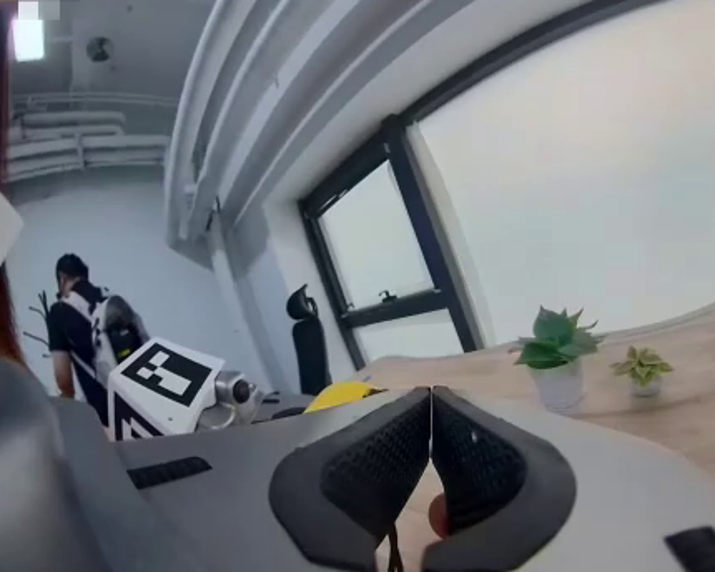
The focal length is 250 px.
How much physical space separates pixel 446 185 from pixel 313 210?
965 millimetres

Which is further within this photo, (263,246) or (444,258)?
(263,246)

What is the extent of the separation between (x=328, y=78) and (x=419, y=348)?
140.7 centimetres

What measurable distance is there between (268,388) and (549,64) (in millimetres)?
2608

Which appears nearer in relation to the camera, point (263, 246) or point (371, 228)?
point (371, 228)

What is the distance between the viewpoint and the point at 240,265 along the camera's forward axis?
2.134 meters

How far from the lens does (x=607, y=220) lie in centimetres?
56.9

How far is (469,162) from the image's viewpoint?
90.4cm

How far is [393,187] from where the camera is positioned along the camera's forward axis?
3.916 feet

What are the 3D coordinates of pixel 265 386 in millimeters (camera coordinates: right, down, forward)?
(-764, 799, 2016)

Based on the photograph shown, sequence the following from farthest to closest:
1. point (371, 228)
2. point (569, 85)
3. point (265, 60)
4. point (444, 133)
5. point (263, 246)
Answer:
point (263, 246), point (371, 228), point (444, 133), point (265, 60), point (569, 85)

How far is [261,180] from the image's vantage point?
1.597m

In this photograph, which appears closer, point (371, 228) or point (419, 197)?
point (419, 197)

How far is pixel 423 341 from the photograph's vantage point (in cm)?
130.8

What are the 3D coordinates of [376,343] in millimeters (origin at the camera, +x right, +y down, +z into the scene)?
(115, 371, 1620)

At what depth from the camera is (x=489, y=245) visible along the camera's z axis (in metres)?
0.948

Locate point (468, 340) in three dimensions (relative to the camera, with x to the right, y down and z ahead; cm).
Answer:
(48.4, 25.2, 103.9)

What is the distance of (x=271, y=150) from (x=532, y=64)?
4.607ft

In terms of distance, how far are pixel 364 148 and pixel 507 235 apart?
2.785 feet

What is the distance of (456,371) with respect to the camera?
0.678 m

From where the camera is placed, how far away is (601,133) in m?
0.499

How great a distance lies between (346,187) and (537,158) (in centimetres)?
101.3

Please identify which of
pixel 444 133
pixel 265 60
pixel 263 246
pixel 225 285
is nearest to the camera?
pixel 265 60
